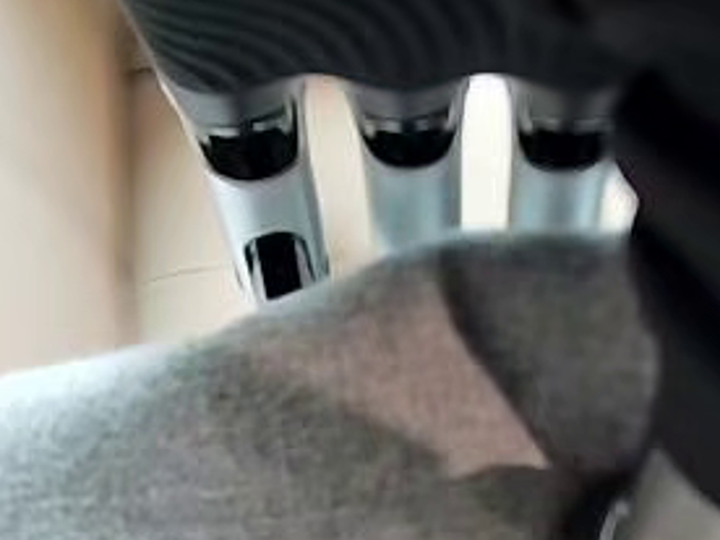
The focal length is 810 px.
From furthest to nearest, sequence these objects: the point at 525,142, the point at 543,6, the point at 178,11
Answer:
the point at 525,142 > the point at 178,11 > the point at 543,6

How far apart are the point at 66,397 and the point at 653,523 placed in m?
0.070

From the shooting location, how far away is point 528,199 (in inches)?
5.35

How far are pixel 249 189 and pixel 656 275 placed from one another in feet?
0.264

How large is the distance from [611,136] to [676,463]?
3.2cm

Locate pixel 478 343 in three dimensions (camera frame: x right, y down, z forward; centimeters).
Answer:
(1.6, 0.9, 11.0)

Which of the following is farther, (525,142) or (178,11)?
(525,142)

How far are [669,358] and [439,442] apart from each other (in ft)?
0.139

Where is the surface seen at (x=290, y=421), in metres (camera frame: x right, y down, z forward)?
(-0.009, 0.019, 0.104)

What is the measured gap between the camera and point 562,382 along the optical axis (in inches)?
4.14

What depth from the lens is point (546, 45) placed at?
85 millimetres

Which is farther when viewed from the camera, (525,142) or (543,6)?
(525,142)

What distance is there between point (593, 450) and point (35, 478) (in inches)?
2.62

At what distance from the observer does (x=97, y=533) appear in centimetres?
9.9

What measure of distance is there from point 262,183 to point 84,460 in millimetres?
51

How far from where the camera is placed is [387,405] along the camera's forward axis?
106 mm

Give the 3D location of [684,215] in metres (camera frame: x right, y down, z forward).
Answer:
(0.024, -0.005, 0.060)

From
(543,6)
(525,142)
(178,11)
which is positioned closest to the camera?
(543,6)

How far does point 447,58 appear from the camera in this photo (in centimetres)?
9.1

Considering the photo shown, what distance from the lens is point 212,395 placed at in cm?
10.5

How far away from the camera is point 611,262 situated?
0.107m

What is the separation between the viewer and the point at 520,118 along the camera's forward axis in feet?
0.391
